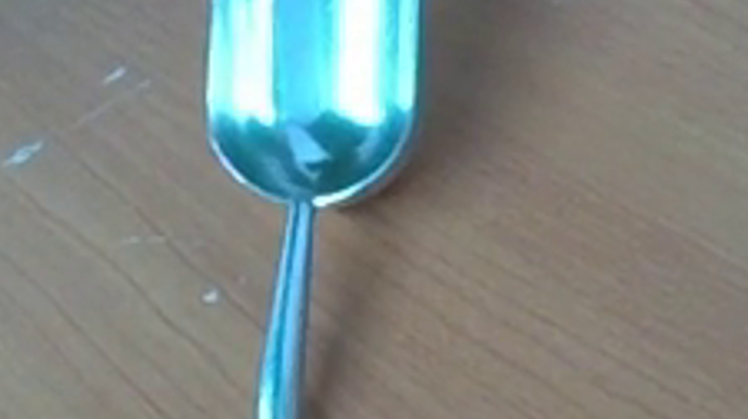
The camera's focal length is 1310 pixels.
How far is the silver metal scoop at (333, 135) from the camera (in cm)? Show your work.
Real span ≈ 5.3 cm
Edges: (212, 131), (411, 138)
Span in the image = sqrt((411 - 212)^2 + (138 - 131)^2) = 199 px
Depth = focal length * real span / span in the image = 1310 * 5.3 / 199 = 34.9 cm
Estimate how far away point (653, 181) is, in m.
0.345
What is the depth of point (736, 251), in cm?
32.6
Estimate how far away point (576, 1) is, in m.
0.389
